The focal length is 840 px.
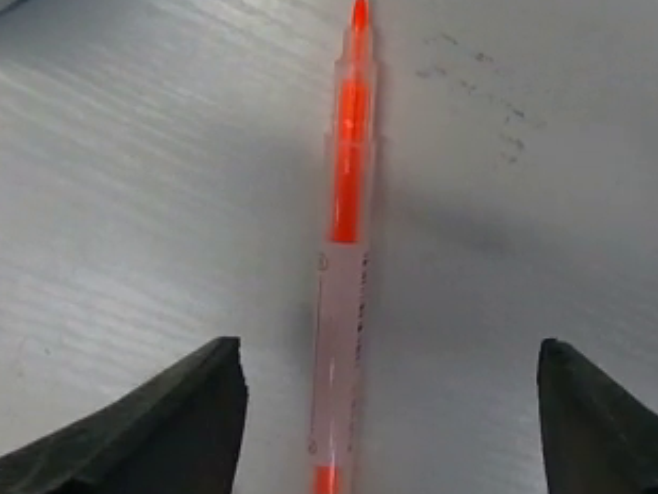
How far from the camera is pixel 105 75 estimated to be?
0.16 meters

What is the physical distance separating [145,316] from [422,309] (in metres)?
0.06

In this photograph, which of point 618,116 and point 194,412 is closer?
point 194,412

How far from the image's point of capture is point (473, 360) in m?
0.17

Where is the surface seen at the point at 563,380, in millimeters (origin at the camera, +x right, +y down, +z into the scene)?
(34, 19, 119)

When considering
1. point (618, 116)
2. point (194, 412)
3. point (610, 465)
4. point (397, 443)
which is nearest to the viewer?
point (610, 465)

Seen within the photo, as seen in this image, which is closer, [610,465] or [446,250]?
[610,465]

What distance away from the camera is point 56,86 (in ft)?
0.53

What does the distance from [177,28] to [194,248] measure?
0.04m

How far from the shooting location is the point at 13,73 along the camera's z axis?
6.30 inches

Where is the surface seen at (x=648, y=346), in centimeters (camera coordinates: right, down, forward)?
(6.7, 2.1, 17.0)

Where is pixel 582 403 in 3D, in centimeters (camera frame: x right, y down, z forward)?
(3.4, 2.1, 10.8)

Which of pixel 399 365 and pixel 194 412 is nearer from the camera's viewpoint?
pixel 194 412

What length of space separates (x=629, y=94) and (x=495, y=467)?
84 mm

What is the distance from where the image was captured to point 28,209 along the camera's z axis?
0.552 feet

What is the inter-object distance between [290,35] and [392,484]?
9.7cm

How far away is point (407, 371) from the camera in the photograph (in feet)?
0.57

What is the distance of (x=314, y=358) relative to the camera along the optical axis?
175 millimetres

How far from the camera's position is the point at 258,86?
0.519 ft

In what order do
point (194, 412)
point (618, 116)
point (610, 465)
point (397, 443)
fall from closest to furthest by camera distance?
point (610, 465) < point (194, 412) < point (618, 116) < point (397, 443)

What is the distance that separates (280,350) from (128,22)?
0.07 meters

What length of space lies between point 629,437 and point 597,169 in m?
0.08

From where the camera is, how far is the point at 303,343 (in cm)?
17.4
